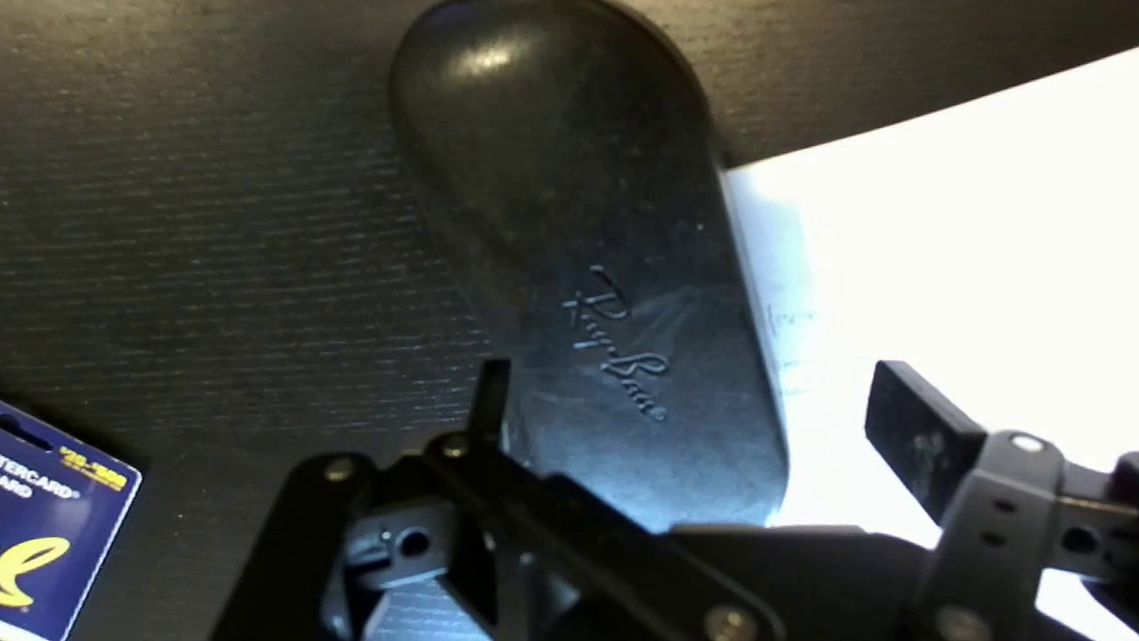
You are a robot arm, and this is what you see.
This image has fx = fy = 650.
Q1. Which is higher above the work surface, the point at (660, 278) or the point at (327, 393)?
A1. The point at (660, 278).

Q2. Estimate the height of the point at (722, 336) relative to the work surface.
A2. About 4.5 centimeters.

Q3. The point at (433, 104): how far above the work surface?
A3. About 3.9 centimeters.

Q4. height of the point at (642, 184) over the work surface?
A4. About 4.4 centimeters.

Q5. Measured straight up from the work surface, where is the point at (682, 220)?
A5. About 4.4 centimeters.

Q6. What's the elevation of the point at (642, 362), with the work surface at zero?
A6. About 4.5 centimeters.

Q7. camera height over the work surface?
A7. About 19.5 centimeters.

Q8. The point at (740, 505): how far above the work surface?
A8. About 4.4 centimeters.

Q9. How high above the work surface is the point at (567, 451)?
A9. About 4.3 centimeters.

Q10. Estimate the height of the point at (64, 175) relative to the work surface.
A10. About 0.0 centimeters.

